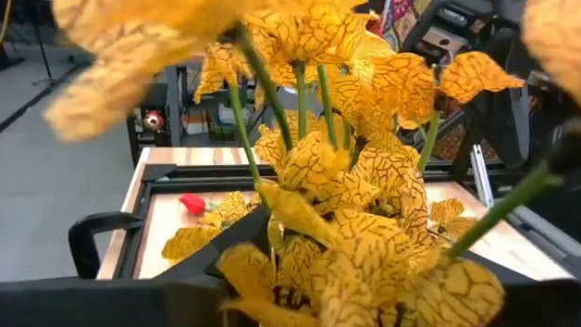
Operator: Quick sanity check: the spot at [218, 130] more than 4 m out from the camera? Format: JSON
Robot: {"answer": false}
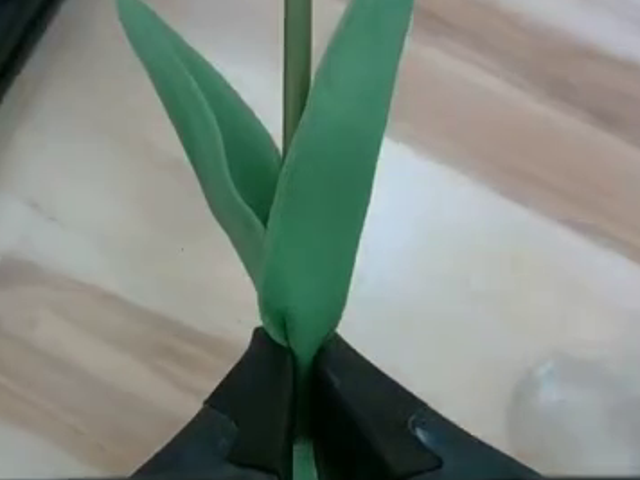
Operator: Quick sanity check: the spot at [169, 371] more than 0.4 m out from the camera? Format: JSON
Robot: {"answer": false}
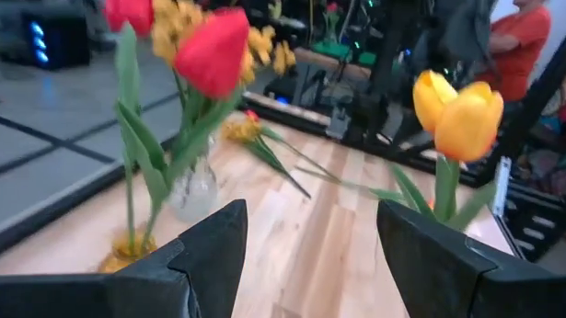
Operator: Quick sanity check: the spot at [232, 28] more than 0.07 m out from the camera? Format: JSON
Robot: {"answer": true}
